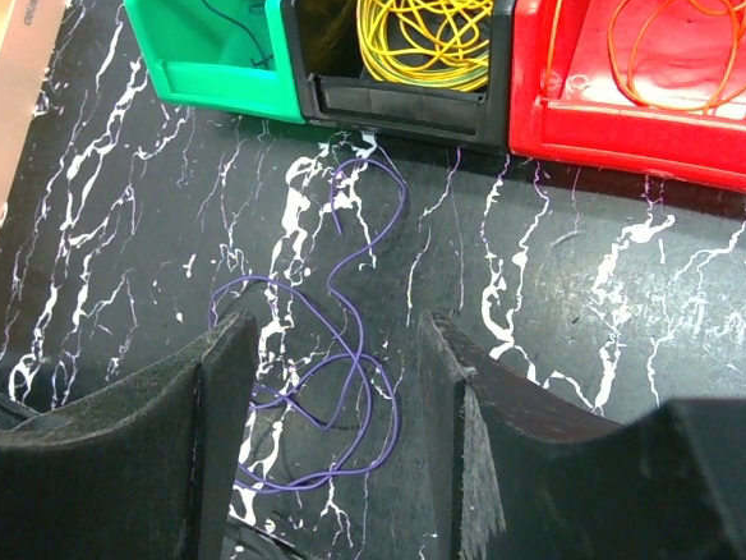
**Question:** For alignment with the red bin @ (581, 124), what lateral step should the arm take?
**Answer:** 10.3 centimeters to the right.

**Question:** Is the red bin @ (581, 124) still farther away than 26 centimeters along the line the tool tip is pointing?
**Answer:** No.

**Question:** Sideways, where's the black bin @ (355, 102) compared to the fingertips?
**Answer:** 0.6 centimeters to the right.

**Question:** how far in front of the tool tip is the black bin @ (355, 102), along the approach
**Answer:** 17.0 centimeters.

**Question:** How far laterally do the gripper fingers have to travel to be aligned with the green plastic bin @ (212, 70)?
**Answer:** 8.1 centimeters to the left.

